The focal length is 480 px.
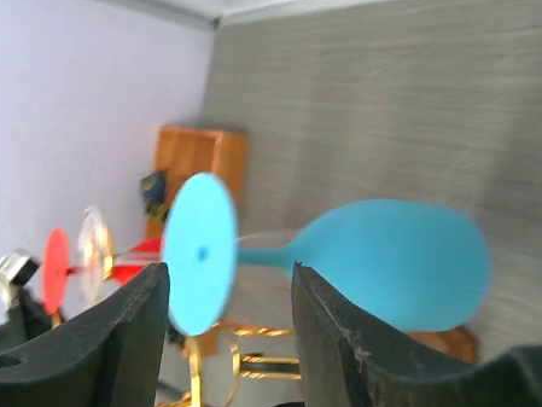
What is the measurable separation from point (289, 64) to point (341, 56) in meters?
0.103

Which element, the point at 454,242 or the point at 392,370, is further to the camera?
the point at 454,242

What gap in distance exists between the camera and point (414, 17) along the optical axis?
0.464 m

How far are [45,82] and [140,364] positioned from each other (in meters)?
0.787

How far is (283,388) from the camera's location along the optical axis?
57.8 centimetres

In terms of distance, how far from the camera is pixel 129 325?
91mm

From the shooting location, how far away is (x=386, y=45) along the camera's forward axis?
491 mm

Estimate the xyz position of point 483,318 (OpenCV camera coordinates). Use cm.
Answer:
(16.5, 8.9, 37.8)

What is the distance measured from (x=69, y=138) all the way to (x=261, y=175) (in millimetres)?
376

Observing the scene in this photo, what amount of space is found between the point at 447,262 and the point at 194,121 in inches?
27.35

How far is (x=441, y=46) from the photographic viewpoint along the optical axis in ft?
1.429

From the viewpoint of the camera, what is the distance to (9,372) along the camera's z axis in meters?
0.059

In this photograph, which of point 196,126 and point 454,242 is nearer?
point 454,242

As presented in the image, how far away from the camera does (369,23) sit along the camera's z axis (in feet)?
1.688

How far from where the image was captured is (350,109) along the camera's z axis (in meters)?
0.527

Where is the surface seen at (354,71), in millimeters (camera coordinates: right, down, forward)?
(90, -143, 527)

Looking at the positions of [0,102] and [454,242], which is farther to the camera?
[0,102]

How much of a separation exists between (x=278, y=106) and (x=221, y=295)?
1.572 ft

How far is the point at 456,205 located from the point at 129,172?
0.637m

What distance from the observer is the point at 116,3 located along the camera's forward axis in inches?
31.05

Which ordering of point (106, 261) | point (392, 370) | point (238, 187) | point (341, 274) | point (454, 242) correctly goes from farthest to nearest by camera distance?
1. point (238, 187)
2. point (106, 261)
3. point (454, 242)
4. point (341, 274)
5. point (392, 370)

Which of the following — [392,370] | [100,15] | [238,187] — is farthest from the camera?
[100,15]

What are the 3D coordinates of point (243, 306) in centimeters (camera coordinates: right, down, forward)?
(-4.0, 14.7, 67.5)
